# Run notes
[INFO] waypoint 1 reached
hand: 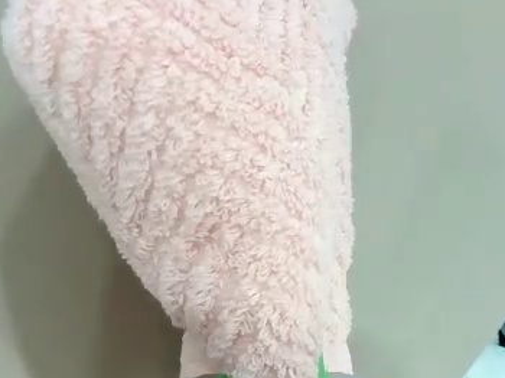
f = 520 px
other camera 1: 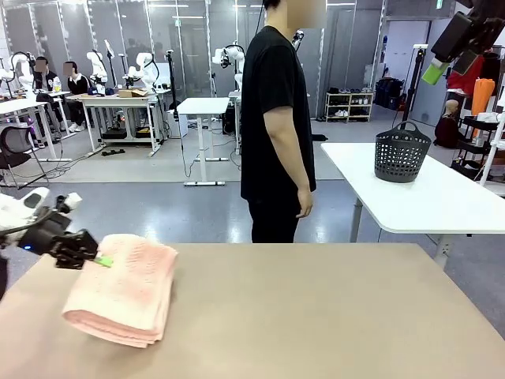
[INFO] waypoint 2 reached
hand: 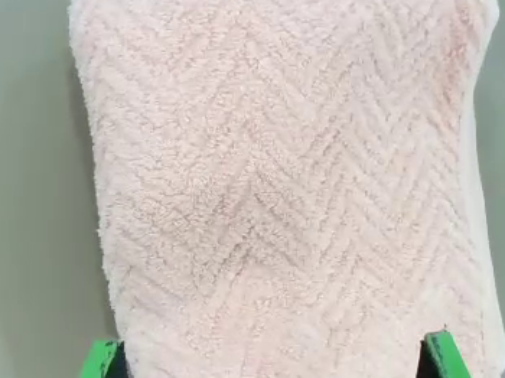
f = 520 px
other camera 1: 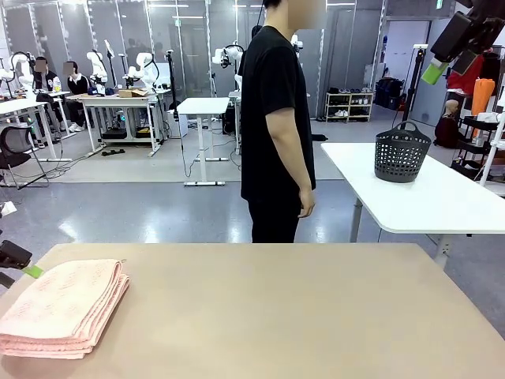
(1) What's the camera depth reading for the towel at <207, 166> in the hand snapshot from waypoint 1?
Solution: Approximately 12.0 cm.
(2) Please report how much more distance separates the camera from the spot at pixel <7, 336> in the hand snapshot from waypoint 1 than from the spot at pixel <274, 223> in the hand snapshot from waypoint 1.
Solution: My estimate is 9.7 cm.
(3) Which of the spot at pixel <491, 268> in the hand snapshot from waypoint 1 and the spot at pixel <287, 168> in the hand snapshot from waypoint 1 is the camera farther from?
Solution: The spot at pixel <491, 268> in the hand snapshot from waypoint 1 is more distant.
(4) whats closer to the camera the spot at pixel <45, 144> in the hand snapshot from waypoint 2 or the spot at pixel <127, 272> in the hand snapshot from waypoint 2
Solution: The spot at pixel <127, 272> in the hand snapshot from waypoint 2 is in front.
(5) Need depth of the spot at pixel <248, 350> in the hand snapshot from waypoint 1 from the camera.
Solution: That's 12.1 cm.
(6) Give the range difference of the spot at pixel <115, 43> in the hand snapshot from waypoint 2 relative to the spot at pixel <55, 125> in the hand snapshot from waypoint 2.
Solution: -3.5 cm, approximately.
